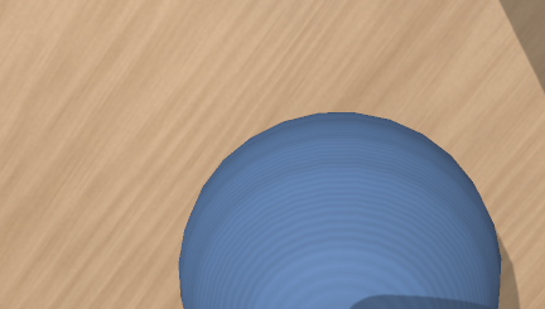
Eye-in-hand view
How far does the surface at column 418, row 6 sit from the ball @ column 339, row 273? Roughly is fine. Going straight from the ball @ column 339, row 273 to the surface at column 418, row 6 covers 55 mm.
How far from the camera would you say the surface at column 77, row 163 is? Roughly is fine. The surface at column 77, row 163 is at a depth of 159 mm.
distance the surface at column 239, row 138 and the surface at column 77, row 163
Roughly is fine. The surface at column 77, row 163 lies at a distance from the surface at column 239, row 138 of about 29 mm.
Which one is closer to the lens, the ball @ column 339, row 273 or the surface at column 239, row 138, in this image? Between the surface at column 239, row 138 and the ball @ column 339, row 273, the nearer to the camera turns out to be the ball @ column 339, row 273.
please estimate depth for the surface at column 418, row 6
Roughly is fine. The camera is separated from the surface at column 418, row 6 by 149 mm.
The surface at column 353, row 121 is how far from the camera? Roughly is fine. The range from the camera to the surface at column 353, row 121 is 127 mm.
